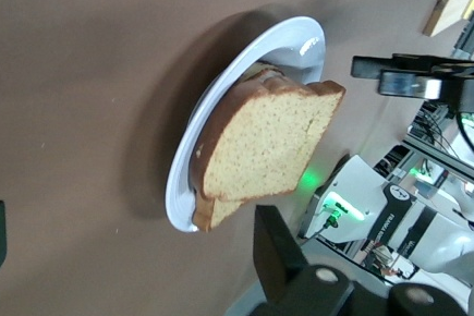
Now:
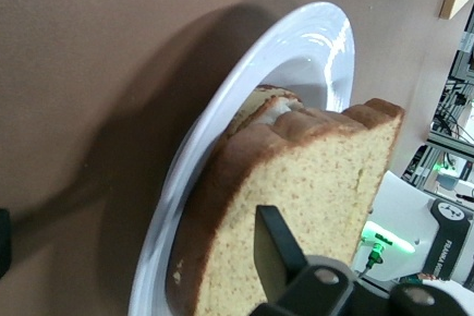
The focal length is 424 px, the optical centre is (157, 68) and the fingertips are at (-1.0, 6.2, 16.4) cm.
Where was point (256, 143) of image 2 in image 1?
[251, 88]
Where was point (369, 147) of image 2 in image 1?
[318, 107]
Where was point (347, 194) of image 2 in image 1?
[300, 132]
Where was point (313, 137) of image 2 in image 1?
[283, 91]
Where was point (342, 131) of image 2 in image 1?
[301, 92]
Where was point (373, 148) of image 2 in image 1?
[320, 108]
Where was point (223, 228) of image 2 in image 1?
[227, 129]
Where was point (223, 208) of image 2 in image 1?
[229, 118]
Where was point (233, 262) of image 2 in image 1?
[229, 150]
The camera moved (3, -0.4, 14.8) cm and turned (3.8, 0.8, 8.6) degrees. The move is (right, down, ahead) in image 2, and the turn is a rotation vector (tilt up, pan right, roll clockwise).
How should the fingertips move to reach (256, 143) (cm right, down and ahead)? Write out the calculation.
Match in image 1: (251, 88)
Lens distortion: small
With the camera's turn undone = (251, 88) rotated by (-3.8, -0.8, -8.6) degrees = (249, 102)
Parallax in y = 102 - 143 = -41 px
Pixels from centre = 102 - 68 = 34 px
Depth = (focal length × move down - pixels from centre × move ahead) / parallax = (424 × (-0.4) - 34 × 14.8) / (-41) = (-169.6 - 503.2) / (-41) = -672.8 / (-41) = 16.4 cm
Right of the camera = (x - centre x) × depth / focal length = (256 - 157) × 16.4 / 424 = 3.8 cm
Down from the camera = (y - centre y) × depth / focal length = (143 - 68) × 16.4 / 424 = 2.9 cm
From the fingertips = (right, down, depth) - fingertips = (3.8, 2.9, 16.4) - (-1.0, 6.2, 16.4) = (4.8, -3.3, 0.0) cm
Between the fingers? no
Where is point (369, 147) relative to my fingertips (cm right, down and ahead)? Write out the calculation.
Match in image 1: (318, 107)
Lens distortion: small
With the camera's turn undone = (318, 107) rotated by (-3.8, -0.8, -8.6) degrees = (318, 111)
Parallax in x = 318 - 369 = -51 px
Pixels from centre = 318 - 157 = 161 px
Depth = (focal length × move right - pixels from centre × move ahead) / parallax = (424 × 3 - 161 × 14.8) / (-51) = (1272 - 2382.8) / (-51) = -1110.8 / (-51) = 21.8 cm
Right of the camera = (x - centre x) × depth / focal length = (369 - 157) × 21.8 / 424 = 10.9 cm
Down from the camera = (y - centre y) × depth / focal length = (147 - 68) × 21.8 / 424 = 4.1 cm
From the fingertips = (right, down, depth) - fingertips = (10.9, 4.1, 21.8) - (-1.0, 6.2, 16.4) = (11.9, -2.1, 5.4) cm
Between the fingers? no
